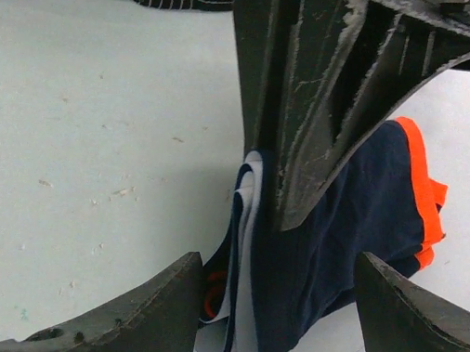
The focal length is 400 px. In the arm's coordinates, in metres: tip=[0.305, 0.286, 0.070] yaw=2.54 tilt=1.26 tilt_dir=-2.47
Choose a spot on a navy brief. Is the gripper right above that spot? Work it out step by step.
Navy brief: at (356, 222)
Spot straight below the gripper: (277, 260)
Error right in the image ~ 0.072 m
Error up in the image ~ 0.030 m
Image right, in the arm's axes = (cos(yaw), sin(yaw)) = (cos(2.54), sin(2.54)) = (-0.824, 0.566)
Image up, in the arm's axes = (-sin(yaw), cos(yaw)) = (-0.566, -0.824)
Move = error right * image right + error up * image up = 0.072 * (-0.824, 0.566) + 0.030 * (-0.566, -0.824) = (-0.076, 0.016) m
Goal = tip + move = (0.305, 0.286) + (-0.076, 0.016) = (0.229, 0.302) m
Distance to move = sqrt((-0.076)**2 + 0.016**2) = 0.078 m
Lined up (within 0.02 m)? 0.078 >= 0.02, so no
